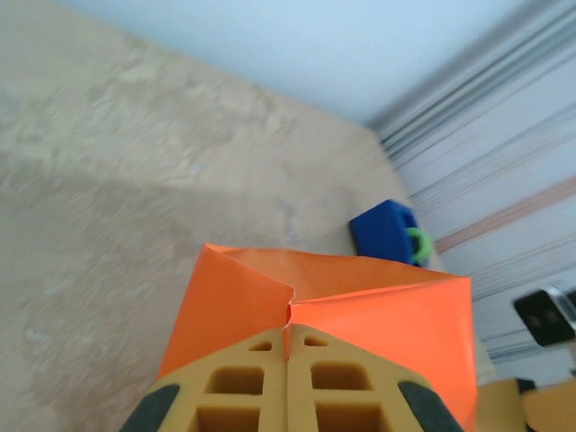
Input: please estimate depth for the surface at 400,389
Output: 61 millimetres
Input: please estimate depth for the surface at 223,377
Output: 72 millimetres
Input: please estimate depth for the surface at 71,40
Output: 290 millimetres
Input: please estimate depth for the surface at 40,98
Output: 245 millimetres
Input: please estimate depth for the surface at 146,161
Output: 283 millimetres
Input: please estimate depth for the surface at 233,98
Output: 418 millimetres
